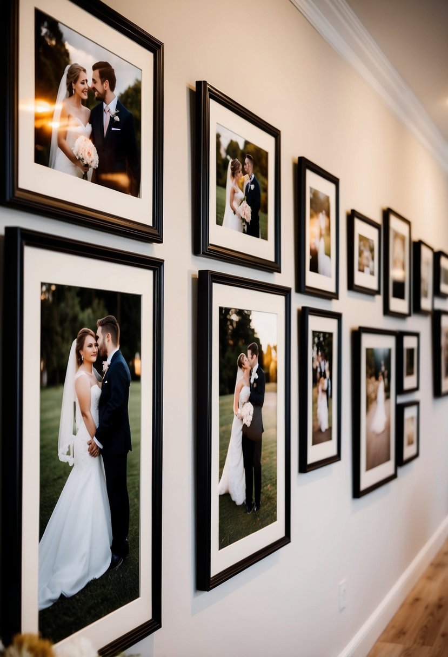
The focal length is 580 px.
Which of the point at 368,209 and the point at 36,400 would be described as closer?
the point at 36,400

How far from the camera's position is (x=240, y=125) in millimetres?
1747

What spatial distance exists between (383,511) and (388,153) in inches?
77.8

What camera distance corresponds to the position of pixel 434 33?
2734 millimetres

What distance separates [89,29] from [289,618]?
6.41 feet

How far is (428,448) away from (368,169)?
6.77 feet

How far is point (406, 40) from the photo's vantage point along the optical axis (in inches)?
111

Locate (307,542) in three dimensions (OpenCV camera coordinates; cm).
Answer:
(32, 83, 226)

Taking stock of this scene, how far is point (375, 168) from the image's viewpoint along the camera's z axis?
306 centimetres

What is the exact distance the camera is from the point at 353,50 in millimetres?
2717

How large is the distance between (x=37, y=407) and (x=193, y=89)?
0.99 m

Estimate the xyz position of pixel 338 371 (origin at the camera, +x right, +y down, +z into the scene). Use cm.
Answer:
(49, 19, 251)

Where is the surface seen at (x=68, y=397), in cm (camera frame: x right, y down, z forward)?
(-30, 13, 114)

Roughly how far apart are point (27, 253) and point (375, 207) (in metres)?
2.35

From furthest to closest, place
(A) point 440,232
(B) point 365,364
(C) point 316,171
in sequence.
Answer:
(A) point 440,232 → (B) point 365,364 → (C) point 316,171

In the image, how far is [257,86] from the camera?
194 cm

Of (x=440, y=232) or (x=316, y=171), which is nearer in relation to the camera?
(x=316, y=171)

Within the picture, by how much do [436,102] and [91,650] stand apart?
365 centimetres

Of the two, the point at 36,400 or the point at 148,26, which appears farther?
the point at 148,26

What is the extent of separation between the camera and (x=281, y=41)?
210 cm

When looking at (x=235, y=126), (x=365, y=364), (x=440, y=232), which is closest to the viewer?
(x=235, y=126)

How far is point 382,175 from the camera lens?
315 centimetres

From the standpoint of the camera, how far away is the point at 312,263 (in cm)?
226
